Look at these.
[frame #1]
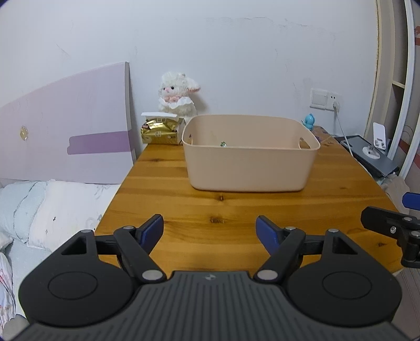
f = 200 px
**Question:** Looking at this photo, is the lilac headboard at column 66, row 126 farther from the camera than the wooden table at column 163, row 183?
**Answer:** Yes

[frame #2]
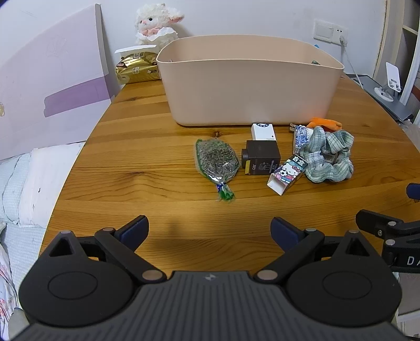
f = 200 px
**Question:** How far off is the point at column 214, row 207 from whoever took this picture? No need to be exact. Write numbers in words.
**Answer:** Two hundred twenty-two millimetres

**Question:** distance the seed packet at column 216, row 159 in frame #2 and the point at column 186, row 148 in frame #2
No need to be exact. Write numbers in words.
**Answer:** Seventy-one millimetres

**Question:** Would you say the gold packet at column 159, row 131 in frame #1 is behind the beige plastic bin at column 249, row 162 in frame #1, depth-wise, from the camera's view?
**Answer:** Yes

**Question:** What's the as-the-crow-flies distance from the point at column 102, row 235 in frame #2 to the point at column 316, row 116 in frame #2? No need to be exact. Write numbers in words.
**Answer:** Three hundred twenty-nine millimetres

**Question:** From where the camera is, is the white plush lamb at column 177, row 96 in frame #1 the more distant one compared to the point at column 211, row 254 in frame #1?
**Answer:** Yes

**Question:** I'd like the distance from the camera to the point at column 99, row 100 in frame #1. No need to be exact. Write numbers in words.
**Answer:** Seven hundred three millimetres

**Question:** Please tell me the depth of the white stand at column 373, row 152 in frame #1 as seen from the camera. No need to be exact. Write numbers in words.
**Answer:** Six hundred sixty-seven millimetres

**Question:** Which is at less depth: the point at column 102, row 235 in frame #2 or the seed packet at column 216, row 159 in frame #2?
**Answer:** The point at column 102, row 235 in frame #2

